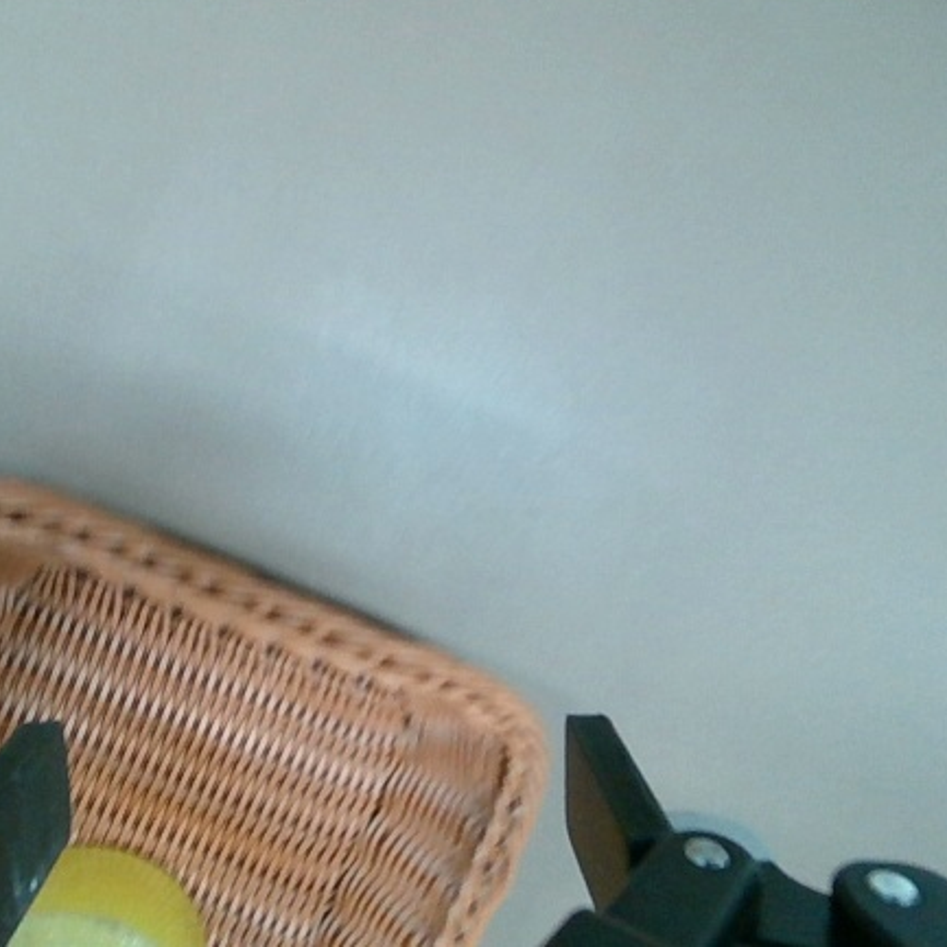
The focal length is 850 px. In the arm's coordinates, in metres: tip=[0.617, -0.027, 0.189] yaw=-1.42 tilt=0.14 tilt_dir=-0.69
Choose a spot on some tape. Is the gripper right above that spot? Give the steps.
Tape: pixel (106, 899)
Going straight down, the gripper lands at: (295, 559)
Gap right in the picture ≈ -0.075 m
Gap up in the picture ≈ -0.125 m
Picture right, in the arm's axes = (cos(yaw), sin(yaw)) = (cos(-1.42), sin(-1.42)) = (0.150, -0.989)
Picture up, in the arm's axes = (-sin(yaw), cos(yaw)) = (0.989, 0.150)
Move = gap right × picture right + gap up × picture up = -0.075 × (0.150, -0.989) + (-0.125) × (0.989, 0.150) = (-0.135, 0.055) m
Goal = tip + move = (0.617, -0.027) + (-0.135, 0.055) = (0.482, 0.028) m
Length of the move = √((-0.135)² + 0.055²) = 0.146 m
Lined up (within 0.02 m)? 0.146 ≥ 0.02, so no
